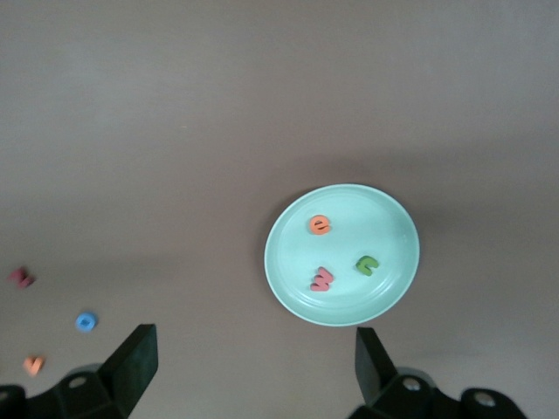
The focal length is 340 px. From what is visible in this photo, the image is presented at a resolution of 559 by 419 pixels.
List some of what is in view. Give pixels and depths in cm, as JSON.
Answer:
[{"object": "green plate", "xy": [384, 227], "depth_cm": 43.9}]

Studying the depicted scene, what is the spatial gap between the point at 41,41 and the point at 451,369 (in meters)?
0.70

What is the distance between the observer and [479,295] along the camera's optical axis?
1.566 feet

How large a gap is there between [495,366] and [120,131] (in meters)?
0.63

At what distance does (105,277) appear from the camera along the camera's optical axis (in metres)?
0.46

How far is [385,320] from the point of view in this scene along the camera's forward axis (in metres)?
0.49

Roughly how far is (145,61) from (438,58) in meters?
0.34

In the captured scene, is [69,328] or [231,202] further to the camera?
[69,328]

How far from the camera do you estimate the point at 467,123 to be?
40.8 centimetres

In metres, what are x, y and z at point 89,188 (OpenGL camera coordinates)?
(-0.242, 0.029, -0.423)

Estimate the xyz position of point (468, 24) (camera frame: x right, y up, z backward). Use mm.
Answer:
(210, 210, -377)

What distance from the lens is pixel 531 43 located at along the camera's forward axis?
384mm

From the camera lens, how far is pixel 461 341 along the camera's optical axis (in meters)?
0.50

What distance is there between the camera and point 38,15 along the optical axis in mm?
367

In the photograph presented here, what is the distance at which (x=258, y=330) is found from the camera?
1.604ft

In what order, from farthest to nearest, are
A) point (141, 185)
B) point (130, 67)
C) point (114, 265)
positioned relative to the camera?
point (114, 265) → point (141, 185) → point (130, 67)

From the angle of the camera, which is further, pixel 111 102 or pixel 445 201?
pixel 445 201

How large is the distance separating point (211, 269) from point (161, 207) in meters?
0.11
